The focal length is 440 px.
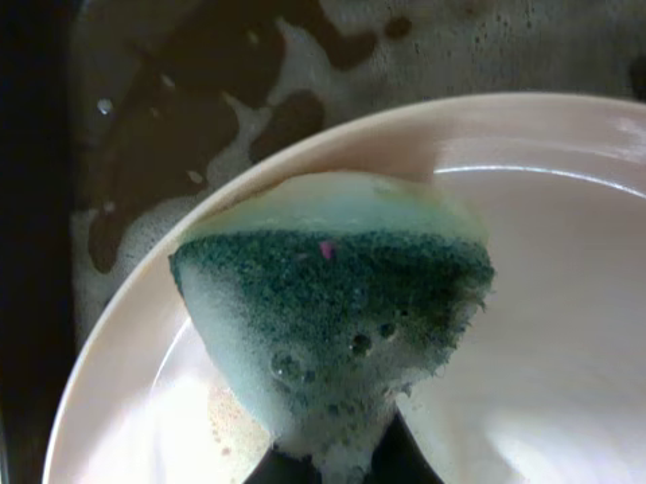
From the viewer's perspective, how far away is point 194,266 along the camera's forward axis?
0.074 metres

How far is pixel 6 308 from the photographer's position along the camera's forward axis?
100 mm

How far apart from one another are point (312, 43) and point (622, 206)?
0.075 metres

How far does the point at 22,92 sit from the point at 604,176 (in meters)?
0.126

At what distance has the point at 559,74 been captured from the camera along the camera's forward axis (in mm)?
91

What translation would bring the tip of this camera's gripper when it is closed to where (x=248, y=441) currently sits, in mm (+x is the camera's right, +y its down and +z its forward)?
(-22, 12, 7)

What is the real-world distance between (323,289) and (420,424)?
53 millimetres

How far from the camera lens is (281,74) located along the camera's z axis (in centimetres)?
9.9

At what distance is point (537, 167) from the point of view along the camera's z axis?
0.086 meters

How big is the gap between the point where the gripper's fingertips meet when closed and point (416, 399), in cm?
1.8

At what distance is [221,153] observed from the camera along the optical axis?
0.103m

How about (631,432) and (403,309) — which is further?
(631,432)

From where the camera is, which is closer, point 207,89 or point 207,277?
point 207,277

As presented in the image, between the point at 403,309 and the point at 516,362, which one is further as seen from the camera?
the point at 516,362

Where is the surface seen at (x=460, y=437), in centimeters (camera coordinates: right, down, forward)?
(3.2, 4.6, 10.0)

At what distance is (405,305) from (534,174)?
0.140 feet

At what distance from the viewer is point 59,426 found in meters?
0.098

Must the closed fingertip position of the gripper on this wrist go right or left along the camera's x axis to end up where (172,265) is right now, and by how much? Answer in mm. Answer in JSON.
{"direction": "left", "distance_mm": 31}

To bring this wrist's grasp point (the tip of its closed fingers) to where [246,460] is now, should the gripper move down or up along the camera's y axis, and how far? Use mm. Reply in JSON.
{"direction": "down", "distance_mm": 18}

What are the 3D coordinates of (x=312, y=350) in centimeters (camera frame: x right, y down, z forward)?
(-0.2, 1.7, 6.9)

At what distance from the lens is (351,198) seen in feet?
0.242

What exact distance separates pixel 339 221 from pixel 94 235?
0.070m

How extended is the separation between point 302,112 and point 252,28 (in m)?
0.022

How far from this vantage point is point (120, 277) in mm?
109

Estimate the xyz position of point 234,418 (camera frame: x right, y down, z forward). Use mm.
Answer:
(-20, 40, 101)
